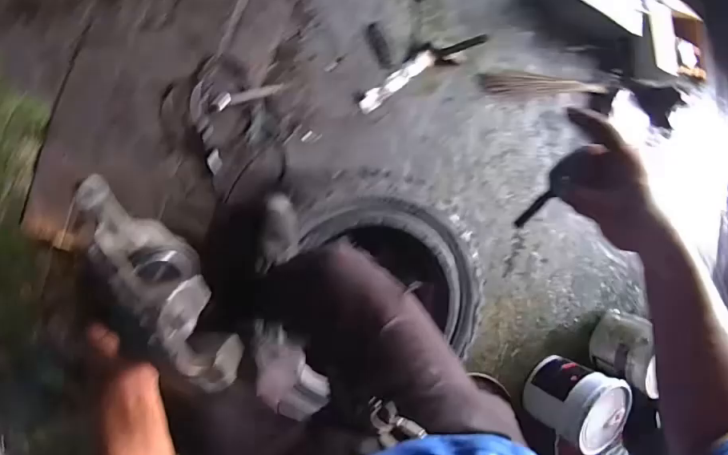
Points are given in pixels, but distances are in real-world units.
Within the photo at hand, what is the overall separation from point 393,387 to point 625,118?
5.919 ft

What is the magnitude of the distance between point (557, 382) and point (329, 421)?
1571 millimetres

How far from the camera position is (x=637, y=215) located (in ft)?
1.272

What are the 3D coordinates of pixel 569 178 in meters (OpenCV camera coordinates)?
(0.189, -0.043, 0.422)

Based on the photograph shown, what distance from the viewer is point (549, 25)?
1663mm

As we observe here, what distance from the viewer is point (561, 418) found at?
5.705ft

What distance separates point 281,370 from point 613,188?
2.487 feet

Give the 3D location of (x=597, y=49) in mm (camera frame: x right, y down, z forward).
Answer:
(964, -707, 1748)

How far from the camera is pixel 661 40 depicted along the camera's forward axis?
1765mm

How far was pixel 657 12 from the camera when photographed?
1.724m

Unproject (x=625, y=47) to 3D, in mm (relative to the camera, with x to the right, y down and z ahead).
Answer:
(1122, -741, 1774)

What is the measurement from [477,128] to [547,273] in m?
0.668

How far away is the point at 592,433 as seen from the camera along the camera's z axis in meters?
1.649

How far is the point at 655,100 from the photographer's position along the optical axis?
79.74 inches

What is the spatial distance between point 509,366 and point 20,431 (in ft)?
6.009

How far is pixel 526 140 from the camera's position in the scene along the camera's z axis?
1.736m

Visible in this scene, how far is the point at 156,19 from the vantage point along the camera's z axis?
1194 millimetres
